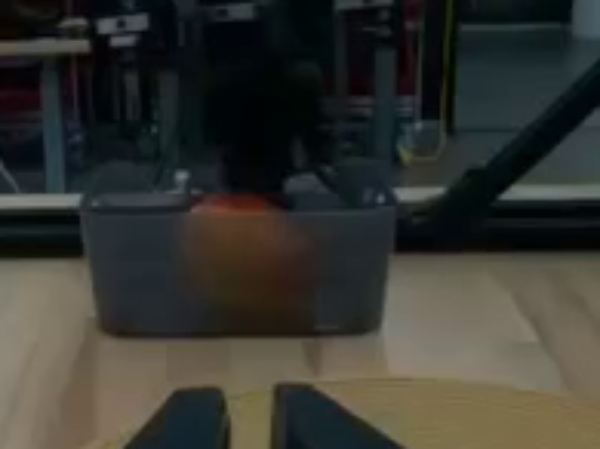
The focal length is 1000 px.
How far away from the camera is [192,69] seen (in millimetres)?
576

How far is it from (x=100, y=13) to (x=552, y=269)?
0.37 m

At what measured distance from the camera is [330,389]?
548 millimetres

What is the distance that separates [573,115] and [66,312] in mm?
391

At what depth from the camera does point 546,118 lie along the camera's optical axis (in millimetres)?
757

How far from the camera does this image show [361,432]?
9.3 centimetres

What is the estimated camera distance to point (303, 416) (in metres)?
0.10

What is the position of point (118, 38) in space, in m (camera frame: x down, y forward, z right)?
(-0.110, 0.585, -0.109)

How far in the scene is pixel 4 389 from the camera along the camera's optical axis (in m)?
0.54

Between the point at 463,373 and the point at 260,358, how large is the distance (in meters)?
0.12

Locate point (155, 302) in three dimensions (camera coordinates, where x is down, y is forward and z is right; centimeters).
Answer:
(4.8, 60.3, -9.0)

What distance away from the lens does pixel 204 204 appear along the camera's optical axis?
1.938 ft

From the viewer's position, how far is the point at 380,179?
2.013 feet

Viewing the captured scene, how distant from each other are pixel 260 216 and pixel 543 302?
21.4 centimetres

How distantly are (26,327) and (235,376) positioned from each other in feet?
0.51

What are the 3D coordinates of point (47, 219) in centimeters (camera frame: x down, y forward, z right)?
(-0.4, 80.9, -21.1)

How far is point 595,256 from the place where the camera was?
30.45 inches

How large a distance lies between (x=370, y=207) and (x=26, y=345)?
0.23m
